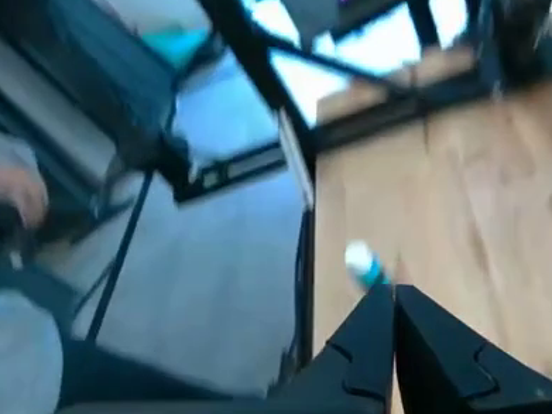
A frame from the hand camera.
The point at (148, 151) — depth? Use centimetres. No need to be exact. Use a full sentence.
The depth of the point at (148, 151) is 80 centimetres.
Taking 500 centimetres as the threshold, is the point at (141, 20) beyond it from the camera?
no
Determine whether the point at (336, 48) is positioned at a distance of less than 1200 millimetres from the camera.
yes
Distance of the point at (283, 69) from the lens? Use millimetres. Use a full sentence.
From where the picture was taken, the point at (283, 69) is about 681 millimetres away.
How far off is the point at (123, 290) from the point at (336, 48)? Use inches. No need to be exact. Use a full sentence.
Taking depth into account, the point at (336, 48) and the point at (123, 290) are 68 inches apart.
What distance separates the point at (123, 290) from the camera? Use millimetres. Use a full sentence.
In this image, the depth of the point at (123, 290) is roughly 2298 millimetres.
